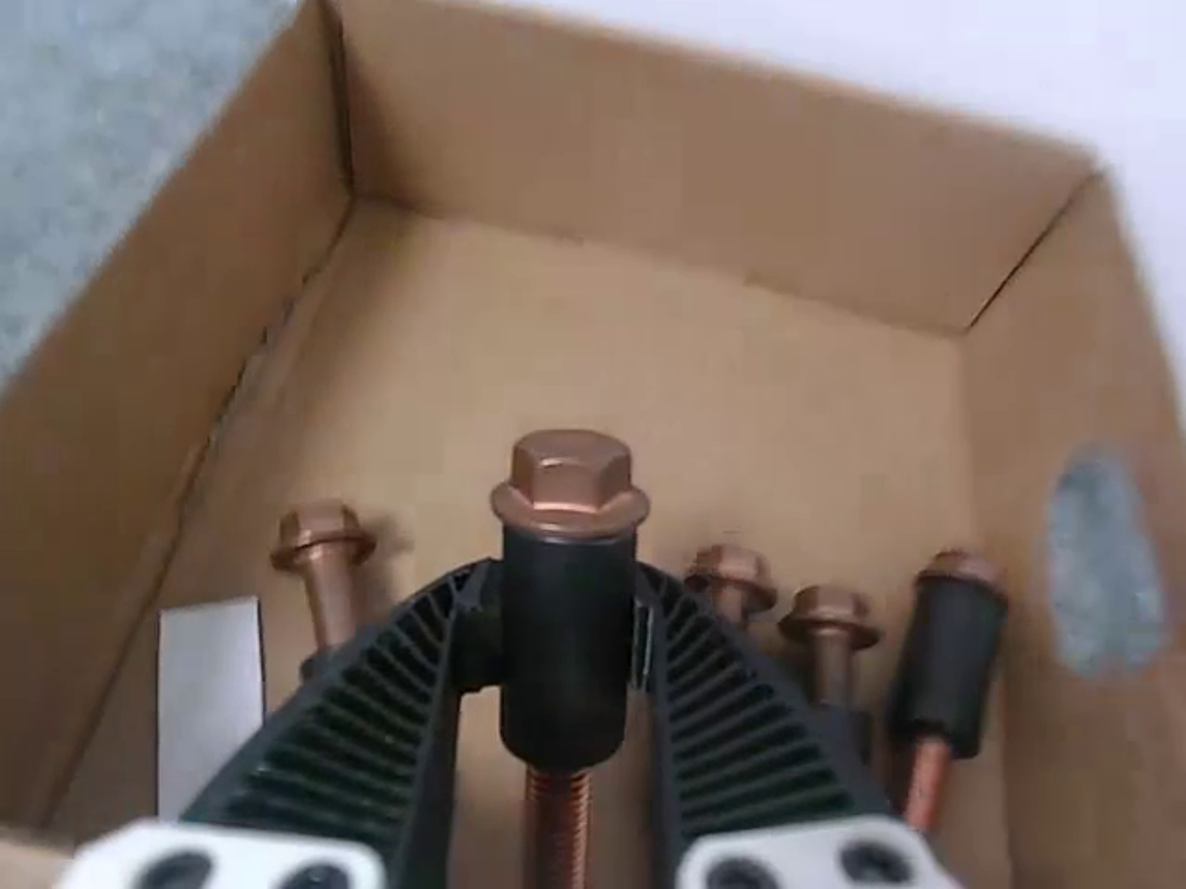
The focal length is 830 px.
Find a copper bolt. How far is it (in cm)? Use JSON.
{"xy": [734, 573], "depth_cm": 17.9}
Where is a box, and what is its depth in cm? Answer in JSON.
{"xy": [464, 226], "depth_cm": 24.1}
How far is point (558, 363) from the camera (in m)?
0.221
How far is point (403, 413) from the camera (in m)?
0.204
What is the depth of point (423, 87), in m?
0.211
